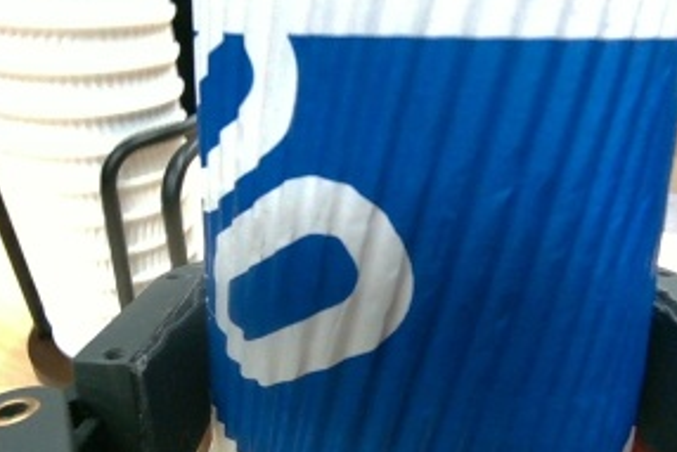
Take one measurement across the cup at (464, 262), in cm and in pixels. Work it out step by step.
Real span ≈ 5.5 cm
Opposite edges: (207, 262), (654, 262)
Span in pixels = 654 - 207 = 447 px
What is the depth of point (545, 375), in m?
0.06
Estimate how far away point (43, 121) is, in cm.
18.8
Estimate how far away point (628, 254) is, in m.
0.06
